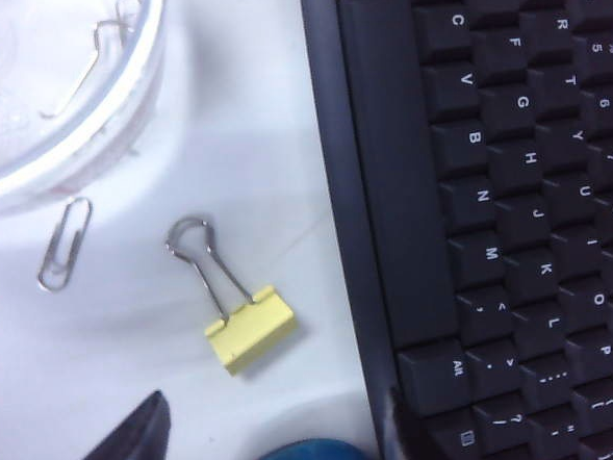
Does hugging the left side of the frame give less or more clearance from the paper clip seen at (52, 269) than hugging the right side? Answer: Less
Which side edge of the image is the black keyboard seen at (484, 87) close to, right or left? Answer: Right
